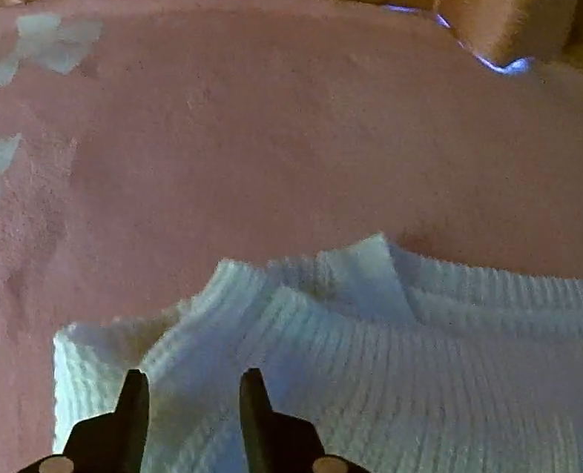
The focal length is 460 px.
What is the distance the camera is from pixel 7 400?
0.523 feet

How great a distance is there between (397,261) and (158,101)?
183 millimetres

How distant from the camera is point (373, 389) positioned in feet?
0.558

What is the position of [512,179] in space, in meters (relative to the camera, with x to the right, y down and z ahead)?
(0.152, -0.040, 0.283)

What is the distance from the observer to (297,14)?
0.358m

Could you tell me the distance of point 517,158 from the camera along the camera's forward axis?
296mm

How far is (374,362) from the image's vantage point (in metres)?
0.179

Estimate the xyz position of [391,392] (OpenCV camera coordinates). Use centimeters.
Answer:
(4.1, 6.0, 17.0)

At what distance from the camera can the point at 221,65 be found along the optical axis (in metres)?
0.312

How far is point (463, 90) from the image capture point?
1.080 feet

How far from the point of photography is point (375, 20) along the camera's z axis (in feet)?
1.207

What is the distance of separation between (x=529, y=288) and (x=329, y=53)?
8.71 inches

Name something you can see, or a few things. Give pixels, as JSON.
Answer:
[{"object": "white sweater", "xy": [453, 448]}]

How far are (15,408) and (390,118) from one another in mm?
278

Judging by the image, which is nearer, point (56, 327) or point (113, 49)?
point (56, 327)

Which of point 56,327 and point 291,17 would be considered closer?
point 56,327

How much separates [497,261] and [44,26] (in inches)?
15.24

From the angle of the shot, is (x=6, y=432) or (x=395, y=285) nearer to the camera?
(x=6, y=432)
